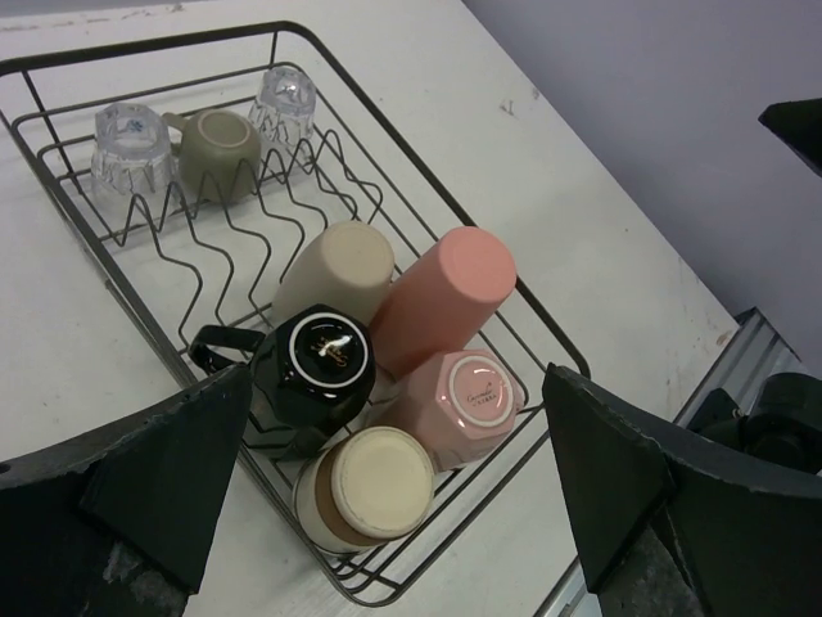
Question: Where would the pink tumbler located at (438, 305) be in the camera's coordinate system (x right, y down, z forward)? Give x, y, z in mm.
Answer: (13, -5, 344)

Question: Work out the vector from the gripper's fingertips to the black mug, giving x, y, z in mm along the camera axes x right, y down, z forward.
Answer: (-51, 6, 131)

